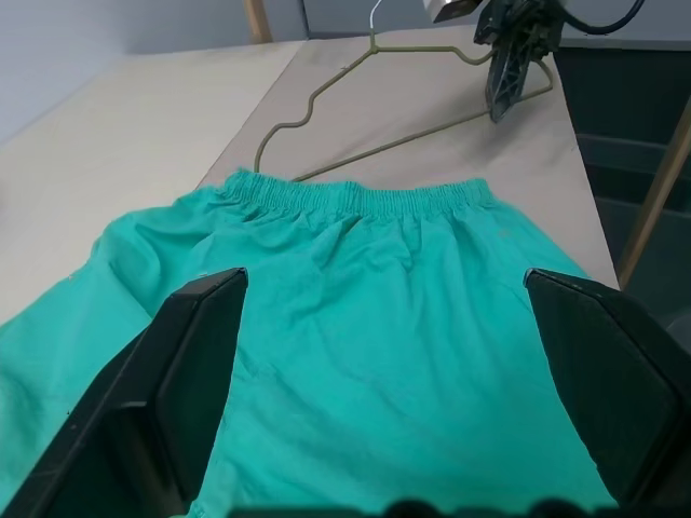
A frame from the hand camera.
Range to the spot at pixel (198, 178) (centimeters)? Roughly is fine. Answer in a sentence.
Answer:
From the viewpoint of this photo, the spot at pixel (198, 178) is 46 centimeters away.
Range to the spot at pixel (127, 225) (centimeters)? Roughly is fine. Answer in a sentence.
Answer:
From the viewpoint of this photo, the spot at pixel (127, 225) is 36 centimeters away.
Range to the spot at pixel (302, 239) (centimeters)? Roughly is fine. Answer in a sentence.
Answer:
From the viewpoint of this photo, the spot at pixel (302, 239) is 35 centimeters away.
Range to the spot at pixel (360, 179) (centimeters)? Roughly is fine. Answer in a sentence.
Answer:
From the viewpoint of this photo, the spot at pixel (360, 179) is 41 centimeters away.
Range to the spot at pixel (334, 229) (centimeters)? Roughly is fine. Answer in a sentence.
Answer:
From the viewpoint of this photo, the spot at pixel (334, 229) is 33 centimeters away.
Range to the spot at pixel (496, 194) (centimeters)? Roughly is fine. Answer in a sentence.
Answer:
From the viewpoint of this photo, the spot at pixel (496, 194) is 37 centimeters away.
